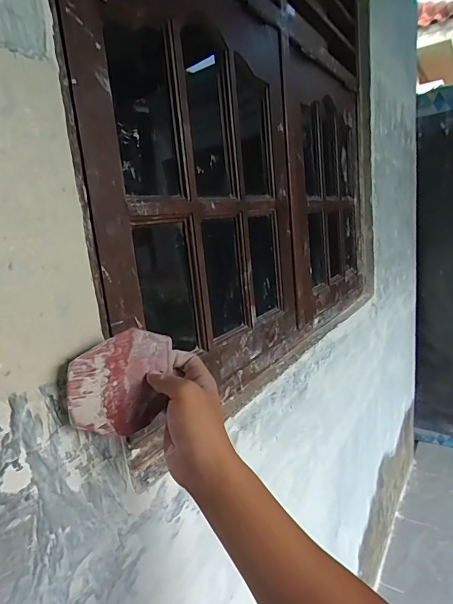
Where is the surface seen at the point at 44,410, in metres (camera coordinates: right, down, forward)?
(-0.158, 0.094, 0.336)

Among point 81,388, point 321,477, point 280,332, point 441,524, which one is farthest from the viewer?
point 441,524

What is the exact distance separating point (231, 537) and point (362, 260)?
1.076 m

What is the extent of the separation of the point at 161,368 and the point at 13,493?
158 mm

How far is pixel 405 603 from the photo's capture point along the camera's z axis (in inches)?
54.59

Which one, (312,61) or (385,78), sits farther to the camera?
(385,78)

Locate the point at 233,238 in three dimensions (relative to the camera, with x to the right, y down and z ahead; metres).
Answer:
(0.013, -0.107, 0.656)

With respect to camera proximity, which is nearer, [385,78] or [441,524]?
[385,78]

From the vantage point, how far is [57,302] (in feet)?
1.131

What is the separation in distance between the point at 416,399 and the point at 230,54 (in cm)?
210.2

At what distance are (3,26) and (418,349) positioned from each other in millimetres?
2162

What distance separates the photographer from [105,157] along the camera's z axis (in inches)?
16.68

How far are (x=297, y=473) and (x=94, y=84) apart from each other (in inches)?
30.39

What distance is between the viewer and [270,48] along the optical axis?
713 millimetres

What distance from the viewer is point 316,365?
34.03 inches

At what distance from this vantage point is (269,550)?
301mm

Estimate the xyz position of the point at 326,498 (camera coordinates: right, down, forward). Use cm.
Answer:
(25.3, 50.0, 98.2)

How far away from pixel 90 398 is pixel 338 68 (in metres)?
1.013

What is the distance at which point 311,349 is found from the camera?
2.732 feet

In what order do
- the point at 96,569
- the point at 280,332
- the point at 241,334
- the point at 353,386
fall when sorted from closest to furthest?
the point at 96,569, the point at 241,334, the point at 280,332, the point at 353,386

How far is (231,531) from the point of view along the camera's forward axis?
12.25 inches

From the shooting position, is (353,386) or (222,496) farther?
(353,386)

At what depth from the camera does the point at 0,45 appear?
295 mm
